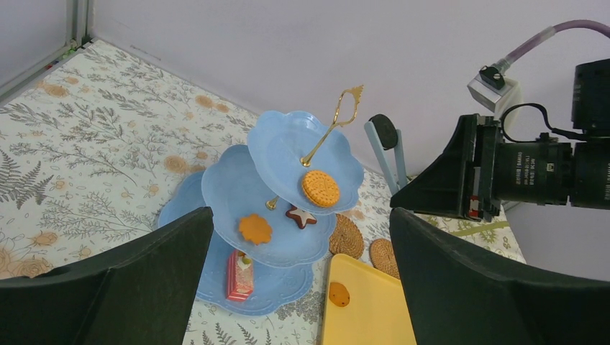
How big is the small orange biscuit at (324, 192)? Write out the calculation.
Actual size: about 4.8 cm
Endpoints: (305, 173), (335, 203)
Apparent size = sqrt((335 - 305)^2 + (203 - 173)^2) = 42 px
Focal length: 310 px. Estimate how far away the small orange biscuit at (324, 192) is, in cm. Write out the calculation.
Depth = focal length * actual size / apparent size = 310 * 4.8 / 42 = 35.4 cm
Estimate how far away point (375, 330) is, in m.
0.526
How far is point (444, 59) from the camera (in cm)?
65.5
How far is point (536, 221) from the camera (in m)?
0.867
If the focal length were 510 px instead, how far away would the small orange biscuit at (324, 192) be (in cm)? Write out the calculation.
Depth = focal length * actual size / apparent size = 510 * 4.8 / 42 = 58.3 cm
